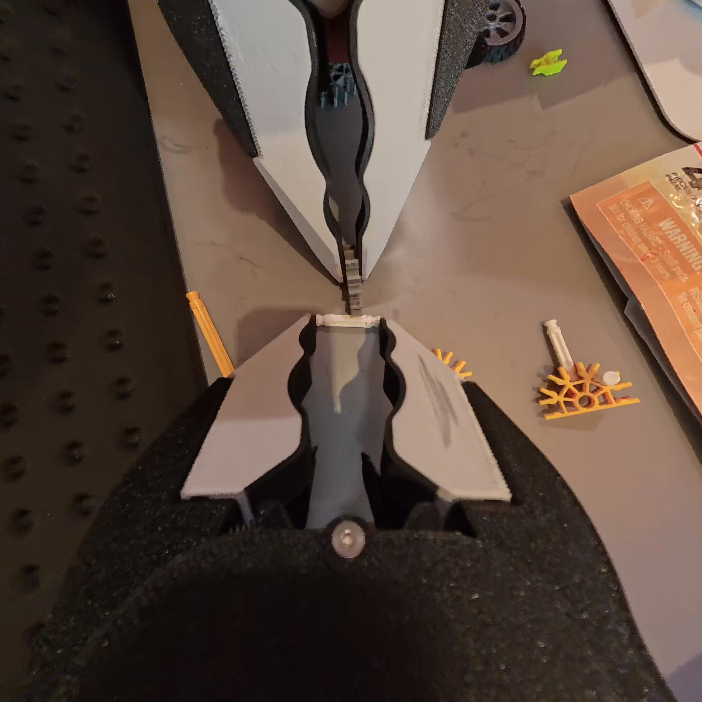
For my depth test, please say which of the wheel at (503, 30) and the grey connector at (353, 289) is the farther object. The wheel is further away.
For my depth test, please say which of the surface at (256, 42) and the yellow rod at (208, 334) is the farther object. The yellow rod at (208, 334) is further away.
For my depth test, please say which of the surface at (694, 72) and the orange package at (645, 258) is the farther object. The surface at (694, 72) is further away.
